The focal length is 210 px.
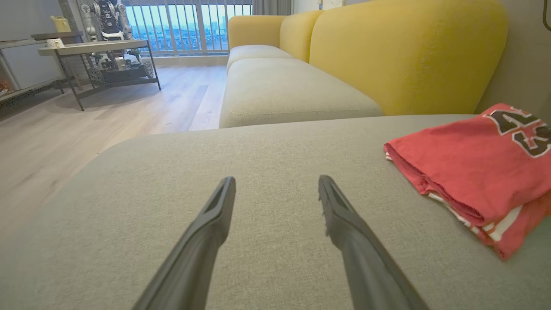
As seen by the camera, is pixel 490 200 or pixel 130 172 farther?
pixel 130 172

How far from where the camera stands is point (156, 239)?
21.7 cm

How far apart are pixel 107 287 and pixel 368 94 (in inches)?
36.82

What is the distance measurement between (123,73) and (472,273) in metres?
3.044

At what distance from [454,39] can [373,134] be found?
46.1 cm

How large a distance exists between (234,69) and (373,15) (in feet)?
2.443

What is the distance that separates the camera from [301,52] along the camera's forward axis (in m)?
1.668

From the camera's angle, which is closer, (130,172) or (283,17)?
(130,172)

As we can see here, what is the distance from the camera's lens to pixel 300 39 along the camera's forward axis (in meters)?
1.706

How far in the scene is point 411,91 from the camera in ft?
2.165

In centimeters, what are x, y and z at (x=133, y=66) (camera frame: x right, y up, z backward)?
(-164.8, 113.8, -237.2)

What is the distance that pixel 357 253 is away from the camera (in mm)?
65

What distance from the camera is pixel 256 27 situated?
2500 millimetres

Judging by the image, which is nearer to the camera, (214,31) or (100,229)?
(100,229)

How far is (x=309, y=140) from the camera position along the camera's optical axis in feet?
1.270

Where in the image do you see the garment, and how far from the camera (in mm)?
(473,168), 247 mm

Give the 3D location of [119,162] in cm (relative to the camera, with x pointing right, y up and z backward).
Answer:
(-26.2, 0.2, -34.8)

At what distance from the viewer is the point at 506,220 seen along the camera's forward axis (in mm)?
206
